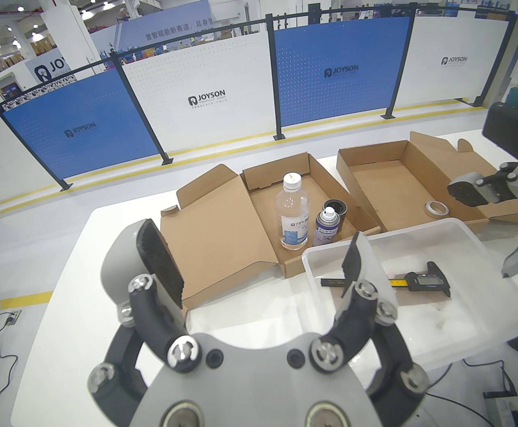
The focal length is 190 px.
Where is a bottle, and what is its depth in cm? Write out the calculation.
Pixel: (292, 203)
Opposite edges: (277, 212), (308, 209)
Size in the image = sqrt((308 - 277)**2 + (212 - 209)**2) = 31 px
True size ~ 6.0 cm
Distance = focal length * true size / size in the image = 190 * 6.0 / 31 = 36.8 cm
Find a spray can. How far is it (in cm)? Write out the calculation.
Pixel: (328, 220)
Opposite edges: (316, 225), (337, 228)
Size in the image = sqrt((337 - 316)**2 + (228 - 225)**2) = 21 px
True size ~ 4.0 cm
Distance = focal length * true size / size in the image = 190 * 4.0 / 21 = 36.2 cm
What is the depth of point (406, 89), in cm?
222.6
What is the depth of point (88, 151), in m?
2.263
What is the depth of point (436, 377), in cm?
26.4
